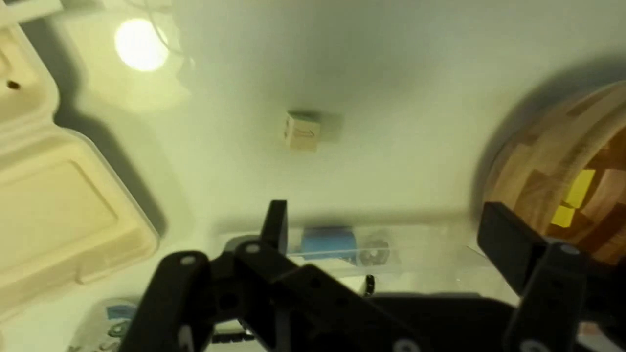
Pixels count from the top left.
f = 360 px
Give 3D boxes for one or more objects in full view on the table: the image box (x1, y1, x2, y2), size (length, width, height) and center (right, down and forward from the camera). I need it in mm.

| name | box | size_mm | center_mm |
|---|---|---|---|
| small wooden block | [284, 113, 321, 151] | [34, 31, 31] | [-11, -46, 365] |

